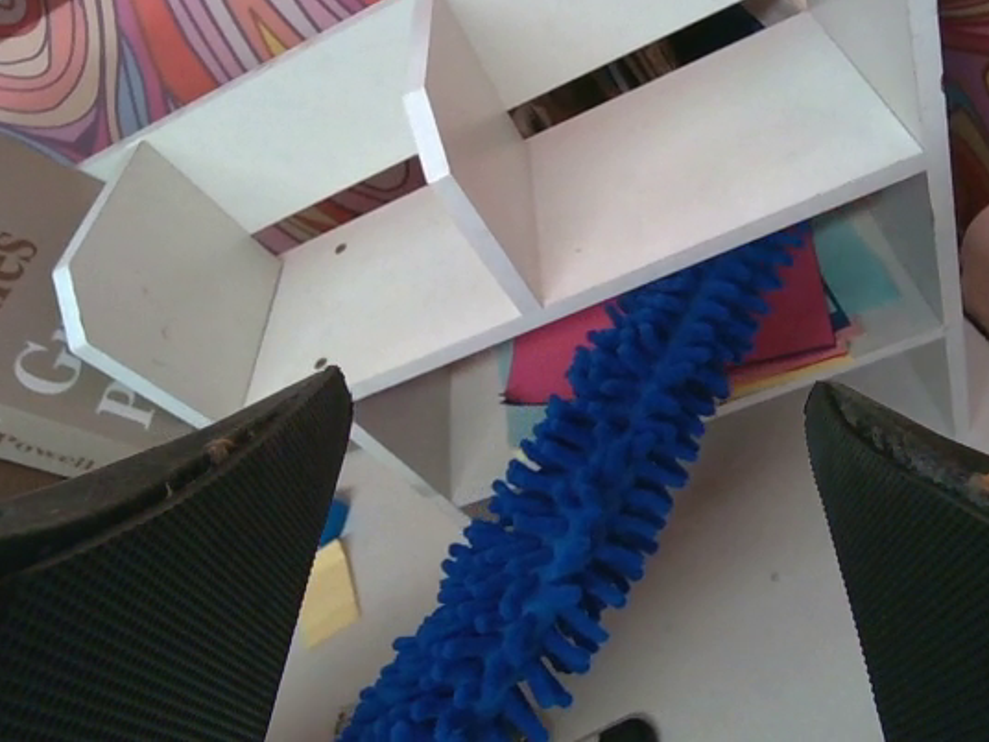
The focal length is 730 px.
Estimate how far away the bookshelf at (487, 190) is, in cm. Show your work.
True size ≈ 39.9 cm
Edges: (66, 252), (944, 124)
Apparent size = √((944 − 66)² + (252 − 124)²) = 887 px
Distance = focal length × true size / apparent size = 730 × 39.9 / 887 = 32.8 cm
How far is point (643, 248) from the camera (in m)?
0.35
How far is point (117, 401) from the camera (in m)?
0.35
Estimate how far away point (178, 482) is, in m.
0.09
